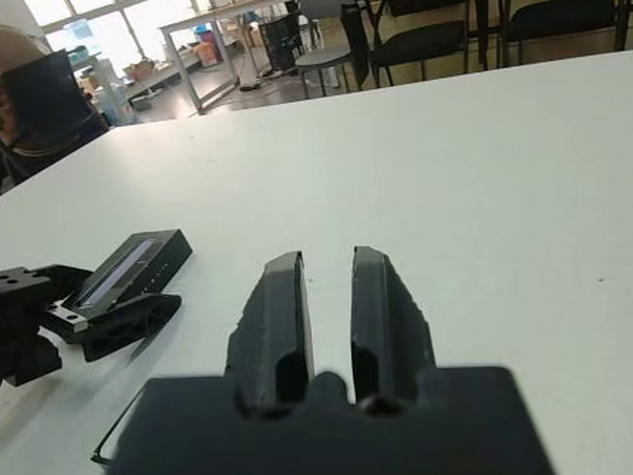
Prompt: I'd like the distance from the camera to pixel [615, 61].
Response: Roughly 0.516 m from the viewpoint.

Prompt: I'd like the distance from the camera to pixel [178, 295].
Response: Roughly 0.351 m from the viewpoint.

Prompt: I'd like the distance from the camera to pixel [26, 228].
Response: Roughly 0.601 m from the viewpoint.

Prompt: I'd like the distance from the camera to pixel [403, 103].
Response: Roughly 0.606 m from the viewpoint.

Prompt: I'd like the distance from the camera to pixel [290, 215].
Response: Roughly 0.415 m from the viewpoint.

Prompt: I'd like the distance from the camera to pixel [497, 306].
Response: Roughly 0.242 m from the viewpoint.

